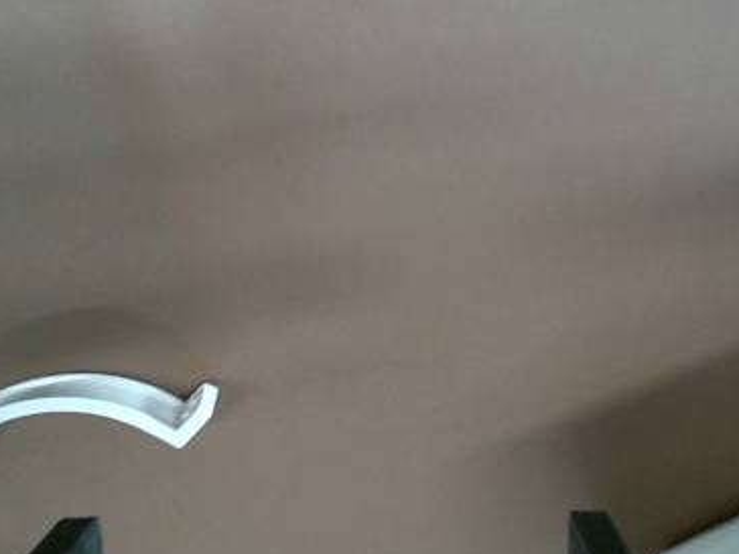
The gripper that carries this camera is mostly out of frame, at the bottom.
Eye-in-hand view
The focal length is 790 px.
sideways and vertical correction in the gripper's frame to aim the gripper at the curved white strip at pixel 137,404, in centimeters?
11.5 centimeters left; 4.2 centimeters down

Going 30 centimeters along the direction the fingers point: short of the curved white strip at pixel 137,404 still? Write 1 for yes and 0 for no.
0

